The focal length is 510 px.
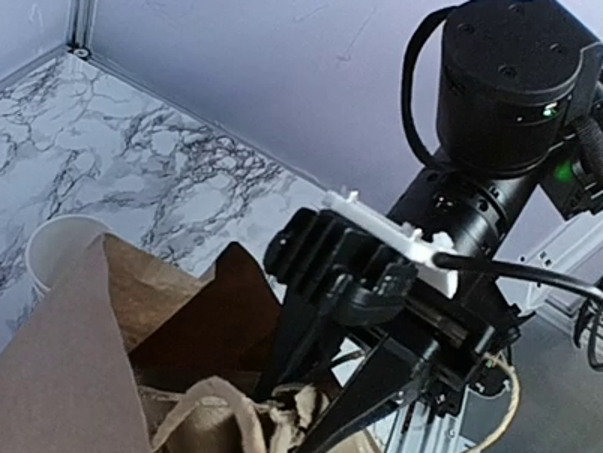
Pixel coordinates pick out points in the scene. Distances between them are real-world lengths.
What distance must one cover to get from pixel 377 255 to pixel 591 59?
12.9cm

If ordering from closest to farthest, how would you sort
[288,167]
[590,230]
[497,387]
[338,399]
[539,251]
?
[338,399], [590,230], [539,251], [497,387], [288,167]

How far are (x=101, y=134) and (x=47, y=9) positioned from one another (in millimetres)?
256

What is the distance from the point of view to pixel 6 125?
61.9cm

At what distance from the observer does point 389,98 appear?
2.300 feet

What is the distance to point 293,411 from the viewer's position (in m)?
0.20

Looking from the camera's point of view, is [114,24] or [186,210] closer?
[186,210]

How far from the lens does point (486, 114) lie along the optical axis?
0.601 ft

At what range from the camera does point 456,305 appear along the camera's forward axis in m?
0.20

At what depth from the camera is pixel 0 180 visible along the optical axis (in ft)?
1.85

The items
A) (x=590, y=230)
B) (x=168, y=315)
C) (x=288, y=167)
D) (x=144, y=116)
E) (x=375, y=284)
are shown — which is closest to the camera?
(x=375, y=284)

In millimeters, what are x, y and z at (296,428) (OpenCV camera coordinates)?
(-1, 84, 199)

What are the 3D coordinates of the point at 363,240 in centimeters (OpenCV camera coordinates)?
(1.8, 0.4, 14.2)

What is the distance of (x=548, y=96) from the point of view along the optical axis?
167 millimetres

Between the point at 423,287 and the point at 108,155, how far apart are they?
1.839 feet

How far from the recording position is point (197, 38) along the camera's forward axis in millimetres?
748

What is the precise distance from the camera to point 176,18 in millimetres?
737

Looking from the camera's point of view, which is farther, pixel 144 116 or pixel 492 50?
pixel 144 116

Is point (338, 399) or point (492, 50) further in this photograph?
point (338, 399)

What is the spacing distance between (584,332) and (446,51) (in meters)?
0.78

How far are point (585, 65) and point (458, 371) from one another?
13.9 centimetres

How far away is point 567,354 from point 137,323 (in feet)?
2.43

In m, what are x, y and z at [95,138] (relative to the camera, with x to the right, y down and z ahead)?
(-0.289, -0.123, 0.664)
